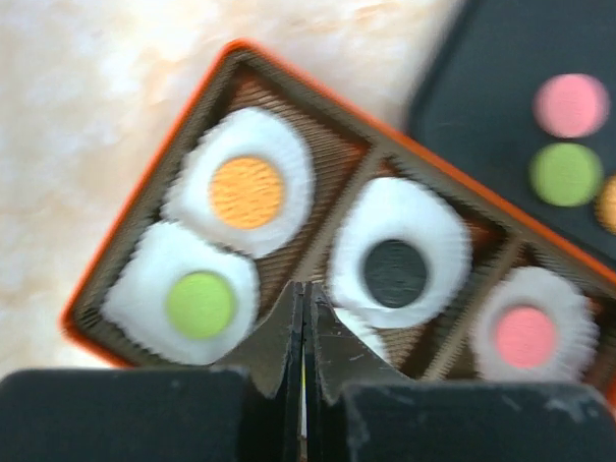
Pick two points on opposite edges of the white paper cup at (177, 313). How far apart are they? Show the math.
Real size ≈ 8.3 cm
Edge pixels: (157, 353), (213, 245)
Apparent size = √((213 − 157)² + (353 − 245)²) = 122 px
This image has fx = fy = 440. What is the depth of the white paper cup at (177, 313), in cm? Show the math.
Distance from the camera = focal length × real size ÷ apparent size = 440 × 8.3 ÷ 122 = 29.9 cm
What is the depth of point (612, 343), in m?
0.298
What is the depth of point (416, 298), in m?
0.305
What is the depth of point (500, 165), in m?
0.315
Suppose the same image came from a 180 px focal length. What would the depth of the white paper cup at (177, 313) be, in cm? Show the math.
Distance from the camera = focal length × real size ÷ apparent size = 180 × 8.3 ÷ 122 = 12.2 cm
